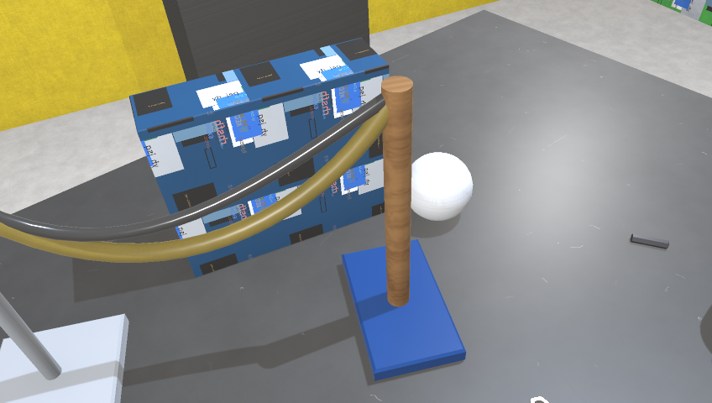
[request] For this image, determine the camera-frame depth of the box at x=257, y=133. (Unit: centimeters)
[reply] 43.1 centimeters
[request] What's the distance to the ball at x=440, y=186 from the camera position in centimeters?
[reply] 49.3 centimeters
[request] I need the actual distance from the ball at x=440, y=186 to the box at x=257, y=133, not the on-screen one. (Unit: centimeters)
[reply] 17.3 centimeters
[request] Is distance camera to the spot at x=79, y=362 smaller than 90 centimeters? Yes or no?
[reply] yes
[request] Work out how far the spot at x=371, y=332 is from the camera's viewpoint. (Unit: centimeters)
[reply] 42.9 centimeters
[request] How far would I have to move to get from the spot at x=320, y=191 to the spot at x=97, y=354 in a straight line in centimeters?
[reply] 23.6 centimeters
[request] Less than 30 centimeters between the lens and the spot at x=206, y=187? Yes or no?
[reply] no
